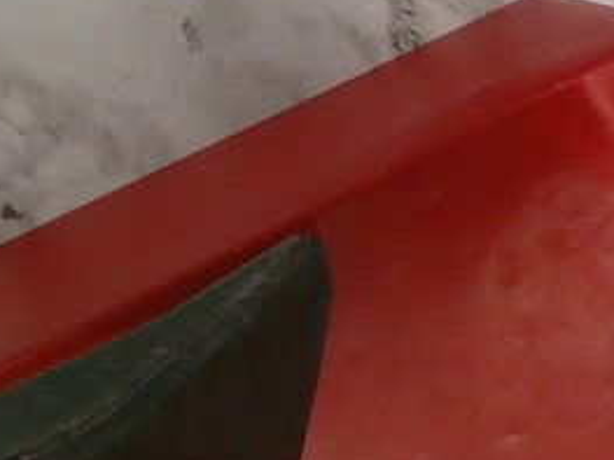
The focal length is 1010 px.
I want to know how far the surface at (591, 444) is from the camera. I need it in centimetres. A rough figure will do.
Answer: 18 cm.
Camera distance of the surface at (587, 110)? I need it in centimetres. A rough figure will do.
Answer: 16 cm.
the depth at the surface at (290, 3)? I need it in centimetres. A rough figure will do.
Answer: 21 cm.
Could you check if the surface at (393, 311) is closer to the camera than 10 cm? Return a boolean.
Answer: False
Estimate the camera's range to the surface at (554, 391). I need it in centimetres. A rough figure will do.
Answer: 17 cm.
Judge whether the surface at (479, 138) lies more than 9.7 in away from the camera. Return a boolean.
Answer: False
